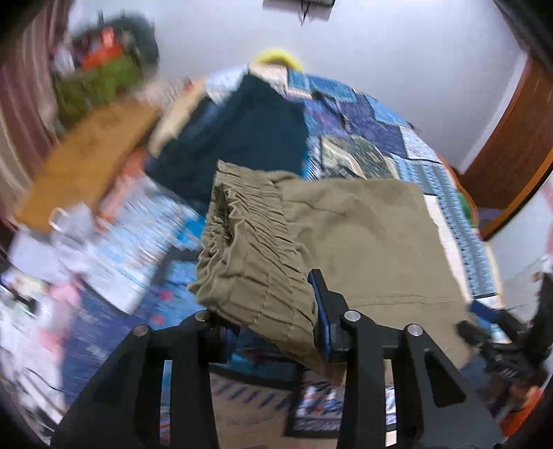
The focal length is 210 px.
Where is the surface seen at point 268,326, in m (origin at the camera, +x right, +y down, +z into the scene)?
(-0.004, 0.042, 0.079)

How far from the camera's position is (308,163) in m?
0.348

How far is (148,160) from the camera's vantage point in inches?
12.26

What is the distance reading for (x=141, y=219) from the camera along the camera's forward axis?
0.974 feet

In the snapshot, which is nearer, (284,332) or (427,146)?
(284,332)

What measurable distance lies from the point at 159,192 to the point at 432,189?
60.1 cm

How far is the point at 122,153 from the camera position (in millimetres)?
398

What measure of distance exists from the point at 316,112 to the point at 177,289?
0.581 metres

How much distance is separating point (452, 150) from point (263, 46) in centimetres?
200.8

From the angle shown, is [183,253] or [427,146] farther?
[427,146]

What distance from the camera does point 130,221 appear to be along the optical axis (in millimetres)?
283

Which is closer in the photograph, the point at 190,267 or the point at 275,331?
the point at 275,331

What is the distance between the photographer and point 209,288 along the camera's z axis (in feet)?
0.260

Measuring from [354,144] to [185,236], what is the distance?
1.186 feet

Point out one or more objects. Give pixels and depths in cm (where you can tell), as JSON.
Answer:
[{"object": "wooden board", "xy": [86, 165]}, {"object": "pants", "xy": [373, 241], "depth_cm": 19.8}, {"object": "gathered elastic waistband", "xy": [249, 248]}]

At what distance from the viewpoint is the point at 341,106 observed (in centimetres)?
57.8

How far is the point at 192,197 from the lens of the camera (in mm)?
320

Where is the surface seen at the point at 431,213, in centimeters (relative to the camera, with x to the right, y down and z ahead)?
(34.1, -2.1, 38.2)
